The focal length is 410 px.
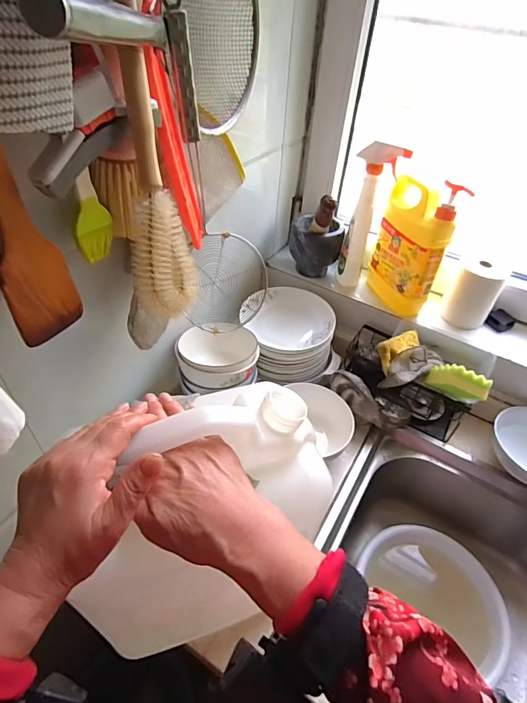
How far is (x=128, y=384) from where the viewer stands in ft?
2.053

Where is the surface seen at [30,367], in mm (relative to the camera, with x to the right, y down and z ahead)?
(-269, 18, 468)

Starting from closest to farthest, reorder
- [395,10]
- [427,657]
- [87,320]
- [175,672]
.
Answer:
[427,657] → [87,320] → [395,10] → [175,672]

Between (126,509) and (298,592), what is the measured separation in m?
0.121

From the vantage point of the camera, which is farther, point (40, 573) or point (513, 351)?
point (513, 351)

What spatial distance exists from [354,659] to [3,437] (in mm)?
240

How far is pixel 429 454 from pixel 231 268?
490 millimetres

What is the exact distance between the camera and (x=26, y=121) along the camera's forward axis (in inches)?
8.02

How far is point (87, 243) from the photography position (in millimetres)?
416

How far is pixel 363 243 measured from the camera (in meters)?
0.769

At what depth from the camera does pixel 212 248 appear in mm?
547

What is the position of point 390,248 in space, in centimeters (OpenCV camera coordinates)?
(23.0, -18.5, 73.2)

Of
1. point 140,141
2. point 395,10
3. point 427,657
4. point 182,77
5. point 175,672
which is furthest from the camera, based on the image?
point 175,672

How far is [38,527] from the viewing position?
0.862ft

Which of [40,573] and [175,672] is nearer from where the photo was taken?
[40,573]

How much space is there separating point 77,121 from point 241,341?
1.401 feet

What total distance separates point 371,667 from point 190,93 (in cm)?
49.1

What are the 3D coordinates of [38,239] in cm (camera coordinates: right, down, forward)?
(-19.5, -9.7, 35.3)

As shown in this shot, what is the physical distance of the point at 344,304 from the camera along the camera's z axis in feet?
2.637

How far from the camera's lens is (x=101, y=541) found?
0.260 metres

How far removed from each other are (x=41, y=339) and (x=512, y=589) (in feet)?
2.761

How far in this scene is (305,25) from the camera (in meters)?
0.656

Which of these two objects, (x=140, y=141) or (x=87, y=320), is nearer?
(x=140, y=141)
